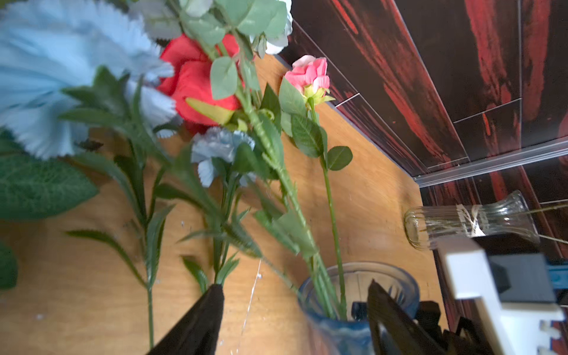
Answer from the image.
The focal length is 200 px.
| the surface at x=172, y=269 range from camera | 6 inches. |
| distance from camera to the surface at x=239, y=143 | 6 inches. |
| 3D dist the surface at x=476, y=34 to the surface at x=239, y=143 | 14 inches. |
